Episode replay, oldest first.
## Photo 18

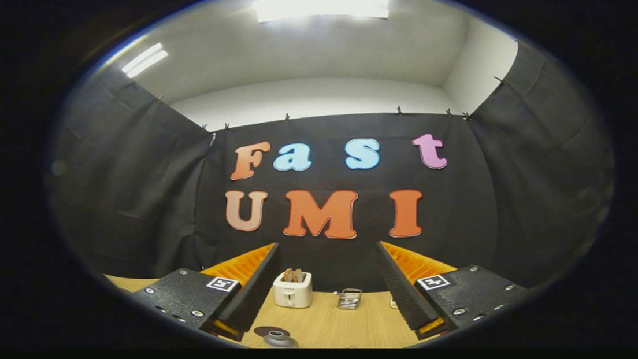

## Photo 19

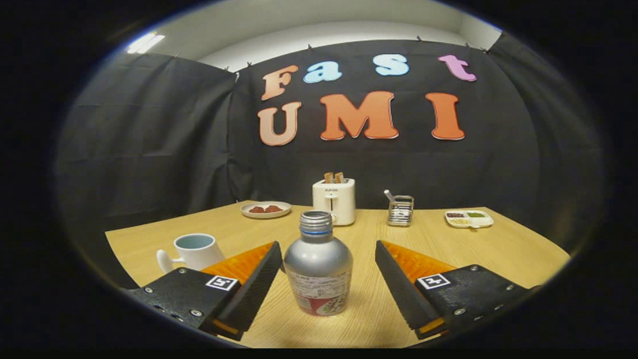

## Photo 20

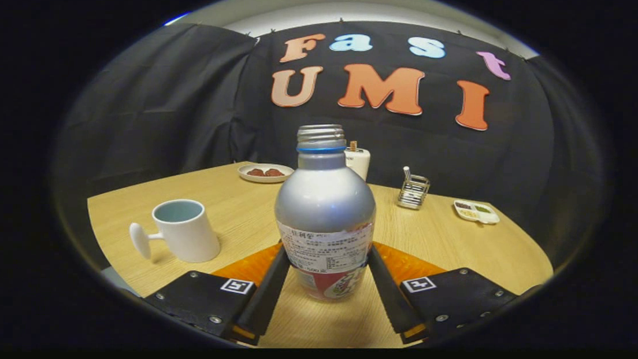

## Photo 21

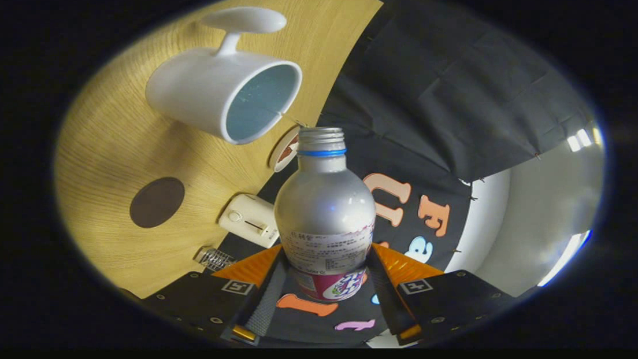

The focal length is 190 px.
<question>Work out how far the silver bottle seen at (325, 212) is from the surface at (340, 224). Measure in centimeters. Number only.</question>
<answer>1.1</answer>
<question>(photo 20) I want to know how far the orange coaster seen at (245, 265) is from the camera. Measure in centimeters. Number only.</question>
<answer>10.6</answer>
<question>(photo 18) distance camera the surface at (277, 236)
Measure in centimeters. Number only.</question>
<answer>91.6</answer>
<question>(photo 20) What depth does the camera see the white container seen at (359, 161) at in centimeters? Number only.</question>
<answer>49.2</answer>
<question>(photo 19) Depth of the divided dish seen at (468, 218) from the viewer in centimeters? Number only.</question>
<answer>43.3</answer>
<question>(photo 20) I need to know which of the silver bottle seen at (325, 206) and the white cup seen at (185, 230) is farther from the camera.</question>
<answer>white cup</answer>
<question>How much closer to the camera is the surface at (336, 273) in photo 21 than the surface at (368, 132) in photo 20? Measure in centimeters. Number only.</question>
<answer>62.3</answer>
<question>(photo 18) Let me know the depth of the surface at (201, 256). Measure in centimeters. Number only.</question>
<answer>85.6</answer>
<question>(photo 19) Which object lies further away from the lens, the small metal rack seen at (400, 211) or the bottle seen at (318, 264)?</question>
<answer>small metal rack</answer>
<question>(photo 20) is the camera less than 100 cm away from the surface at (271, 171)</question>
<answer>Yes</answer>
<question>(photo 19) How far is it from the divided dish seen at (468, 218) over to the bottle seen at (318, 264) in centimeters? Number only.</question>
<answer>54.3</answer>
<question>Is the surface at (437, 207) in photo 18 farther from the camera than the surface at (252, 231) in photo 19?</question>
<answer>Yes</answer>
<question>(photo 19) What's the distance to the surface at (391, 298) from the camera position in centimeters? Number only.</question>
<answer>19.8</answer>
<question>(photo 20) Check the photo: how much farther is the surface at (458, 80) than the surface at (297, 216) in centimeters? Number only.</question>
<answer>41.0</answer>
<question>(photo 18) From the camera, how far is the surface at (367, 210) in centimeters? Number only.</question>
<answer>86.8</answer>
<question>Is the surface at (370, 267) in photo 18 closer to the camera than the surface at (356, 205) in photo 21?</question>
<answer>No</answer>
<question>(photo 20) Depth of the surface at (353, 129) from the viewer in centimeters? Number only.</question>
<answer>74.9</answer>
